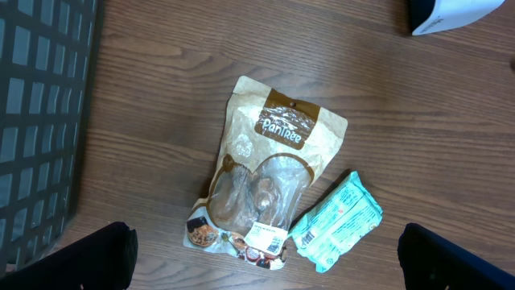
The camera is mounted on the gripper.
Determine if the teal packet is positioned left of the end effector. (Y/N) N
What's the fingertip-to-target distance if the target is the brown snack pouch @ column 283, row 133 (mm)? Number only. 245
From the camera, how far is the teal packet (mm)? Number only. 341
